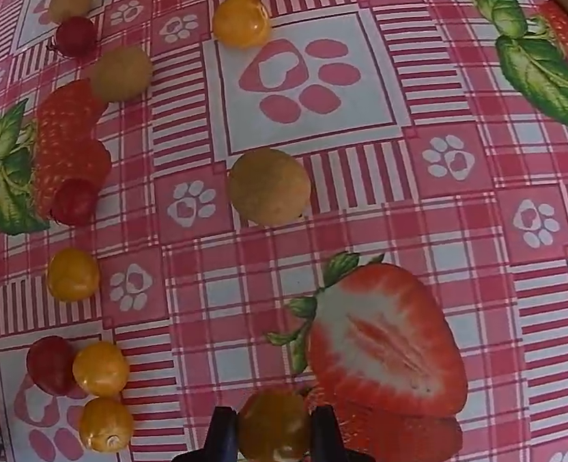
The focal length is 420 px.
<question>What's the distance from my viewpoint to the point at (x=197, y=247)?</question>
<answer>155 mm</answer>
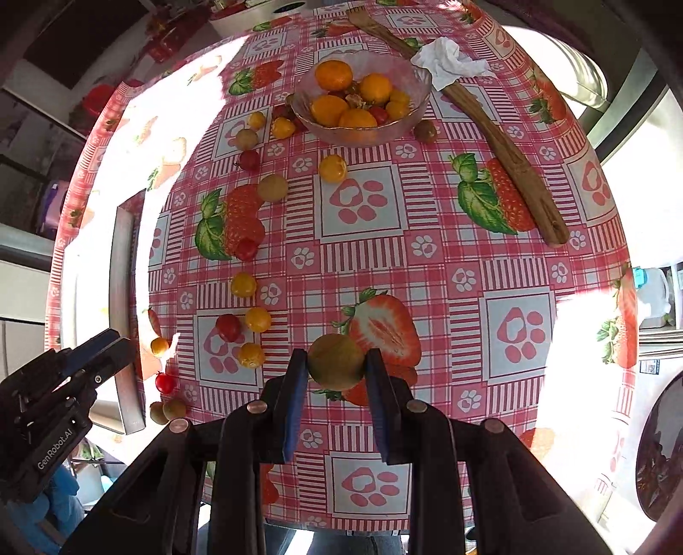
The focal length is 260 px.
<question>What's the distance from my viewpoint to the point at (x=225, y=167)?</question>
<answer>251 mm</answer>
